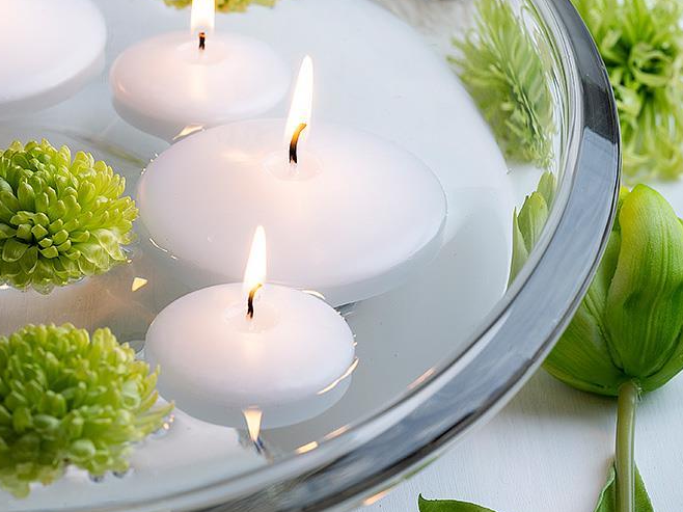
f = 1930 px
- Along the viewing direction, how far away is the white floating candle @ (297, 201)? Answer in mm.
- 460 mm
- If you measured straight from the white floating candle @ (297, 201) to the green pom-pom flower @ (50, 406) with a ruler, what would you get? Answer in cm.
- 9.1 cm
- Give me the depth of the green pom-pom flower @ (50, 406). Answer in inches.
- 15.5 in
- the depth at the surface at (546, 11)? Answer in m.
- 0.484 m
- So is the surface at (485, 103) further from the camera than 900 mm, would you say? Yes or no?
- no
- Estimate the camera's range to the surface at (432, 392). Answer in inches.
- 15.2 in
